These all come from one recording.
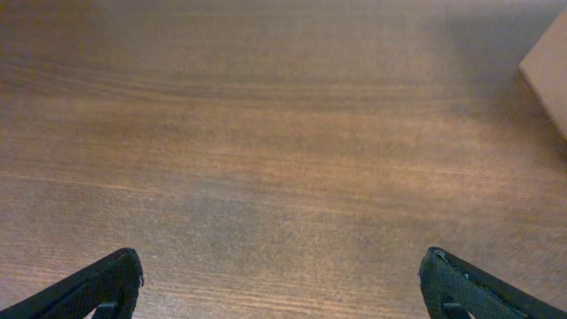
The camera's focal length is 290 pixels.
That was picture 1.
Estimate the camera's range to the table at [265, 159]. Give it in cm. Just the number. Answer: 25.0
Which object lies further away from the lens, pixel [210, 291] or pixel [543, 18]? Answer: pixel [543, 18]
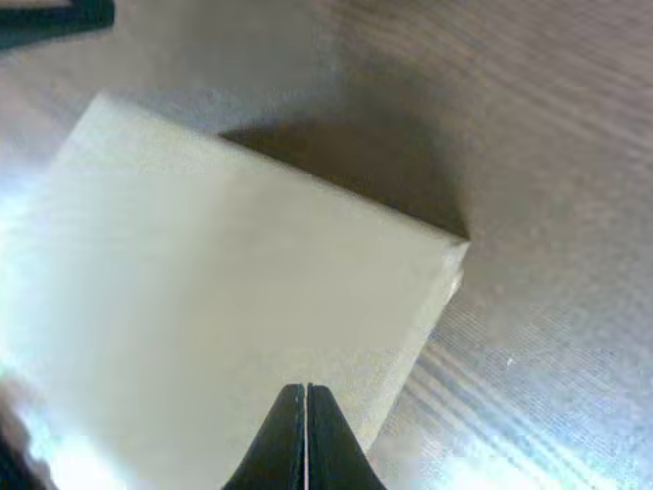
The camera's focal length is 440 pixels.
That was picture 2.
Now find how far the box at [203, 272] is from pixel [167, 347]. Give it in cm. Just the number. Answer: 4.1
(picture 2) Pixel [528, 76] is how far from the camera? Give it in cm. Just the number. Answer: 24.3
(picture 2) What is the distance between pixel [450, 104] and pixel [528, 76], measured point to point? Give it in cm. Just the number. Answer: 4.2
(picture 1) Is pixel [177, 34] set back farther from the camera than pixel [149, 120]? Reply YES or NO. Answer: YES
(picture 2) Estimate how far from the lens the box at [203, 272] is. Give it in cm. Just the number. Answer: 20.2
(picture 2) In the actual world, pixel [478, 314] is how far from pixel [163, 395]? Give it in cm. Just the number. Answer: 17.5
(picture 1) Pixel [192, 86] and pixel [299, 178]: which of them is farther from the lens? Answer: pixel [192, 86]
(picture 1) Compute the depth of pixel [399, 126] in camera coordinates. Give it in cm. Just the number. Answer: 25.5
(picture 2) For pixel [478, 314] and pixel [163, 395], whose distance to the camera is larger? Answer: pixel [478, 314]
